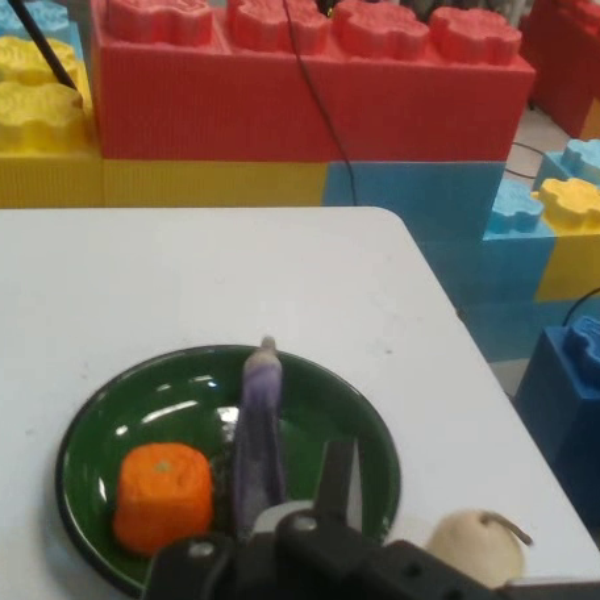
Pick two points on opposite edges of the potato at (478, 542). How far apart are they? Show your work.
Physical span ≈ 5.6 cm
Endpoints: (441, 521), (524, 568)
Apparent span = sqrt((524 - 441)^2 + (568 - 521)^2) = 95 px
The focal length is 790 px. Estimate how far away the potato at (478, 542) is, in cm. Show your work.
Distance = focal length * physical span / apparent span = 790 * 5.6 / 95 = 46.6 cm
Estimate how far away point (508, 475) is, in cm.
61.9
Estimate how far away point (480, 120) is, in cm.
118.6
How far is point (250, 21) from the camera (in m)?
1.00
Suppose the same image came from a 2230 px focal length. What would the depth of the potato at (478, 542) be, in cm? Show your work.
Distance = focal length * physical span / apparent span = 2230 * 5.6 / 95 = 131.5 cm
